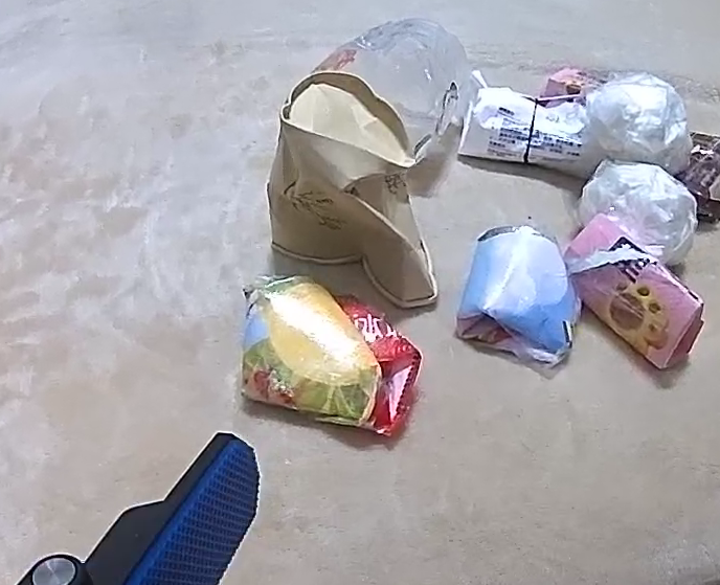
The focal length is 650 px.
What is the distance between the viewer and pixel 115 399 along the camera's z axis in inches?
9.06

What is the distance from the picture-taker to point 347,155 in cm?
21.1

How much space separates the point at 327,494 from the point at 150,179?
0.648ft

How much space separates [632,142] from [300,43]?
247mm

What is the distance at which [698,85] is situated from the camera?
0.41 metres

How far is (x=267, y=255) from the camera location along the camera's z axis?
0.29 m

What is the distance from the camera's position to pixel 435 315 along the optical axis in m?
0.26

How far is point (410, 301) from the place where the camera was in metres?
0.26

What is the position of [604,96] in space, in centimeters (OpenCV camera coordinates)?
(11.3, -9.4, 28.1)

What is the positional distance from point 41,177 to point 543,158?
10.98 inches

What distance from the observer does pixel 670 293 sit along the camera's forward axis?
9.06 inches

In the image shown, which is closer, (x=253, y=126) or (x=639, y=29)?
(x=253, y=126)

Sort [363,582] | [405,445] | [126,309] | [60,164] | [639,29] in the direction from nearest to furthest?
[363,582] → [405,445] → [126,309] → [60,164] → [639,29]

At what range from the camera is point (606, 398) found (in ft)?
0.77

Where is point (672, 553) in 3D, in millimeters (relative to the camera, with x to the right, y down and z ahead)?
(105, 94, 196)

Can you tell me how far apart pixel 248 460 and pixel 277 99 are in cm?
29.7

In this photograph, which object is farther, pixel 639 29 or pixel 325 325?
pixel 639 29

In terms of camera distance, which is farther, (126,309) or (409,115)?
(409,115)

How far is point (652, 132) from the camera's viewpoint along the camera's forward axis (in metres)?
0.27

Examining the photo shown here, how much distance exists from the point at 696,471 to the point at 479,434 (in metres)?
0.08

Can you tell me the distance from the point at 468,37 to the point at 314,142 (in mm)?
289

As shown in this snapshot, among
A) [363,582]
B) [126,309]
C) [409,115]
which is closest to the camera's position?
[363,582]

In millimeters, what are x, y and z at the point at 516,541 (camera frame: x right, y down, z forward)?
(48, 83, 198)
